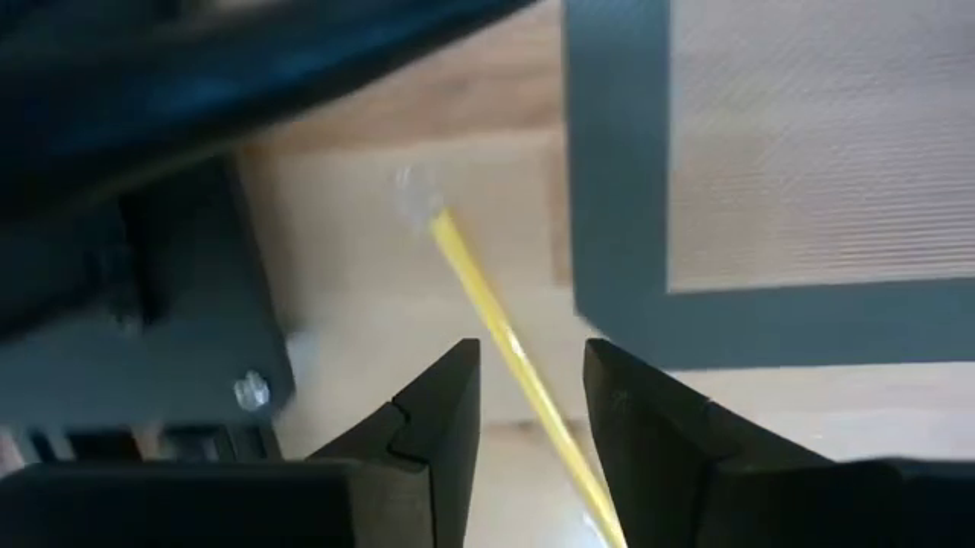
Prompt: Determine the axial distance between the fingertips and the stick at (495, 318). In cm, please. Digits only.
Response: 4.2

